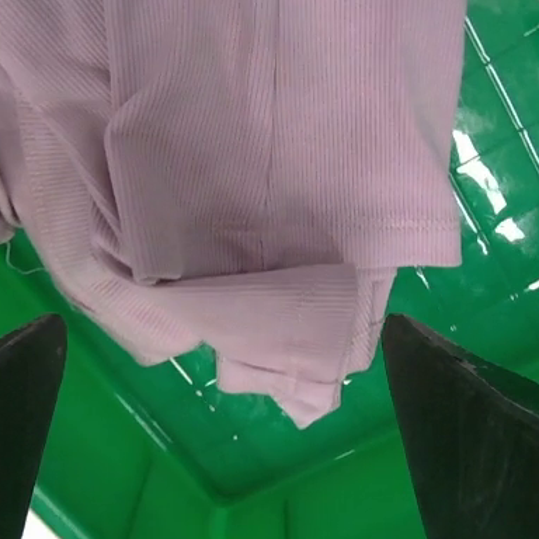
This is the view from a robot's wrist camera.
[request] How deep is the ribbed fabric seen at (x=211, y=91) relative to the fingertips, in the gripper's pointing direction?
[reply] 6.5 cm
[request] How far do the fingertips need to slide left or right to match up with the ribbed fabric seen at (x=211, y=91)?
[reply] 0.4 cm to the left
